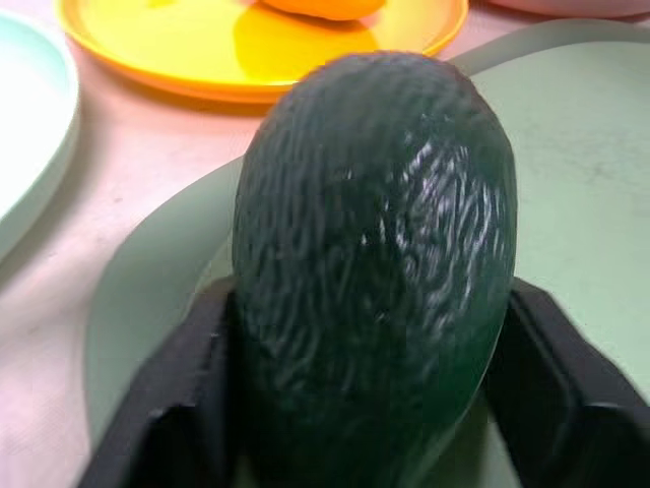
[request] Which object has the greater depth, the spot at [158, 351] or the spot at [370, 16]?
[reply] The spot at [370, 16].
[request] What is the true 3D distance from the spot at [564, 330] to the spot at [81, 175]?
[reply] 148 mm.
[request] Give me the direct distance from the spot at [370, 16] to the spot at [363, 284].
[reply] 204 mm.
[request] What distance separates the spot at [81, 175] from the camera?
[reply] 137 mm.
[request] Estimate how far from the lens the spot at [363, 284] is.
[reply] 60 mm.
